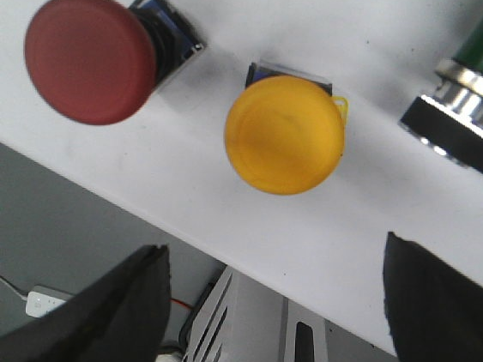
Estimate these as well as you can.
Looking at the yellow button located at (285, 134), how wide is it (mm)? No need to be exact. approx. 37mm
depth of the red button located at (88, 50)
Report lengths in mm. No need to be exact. approx. 122mm
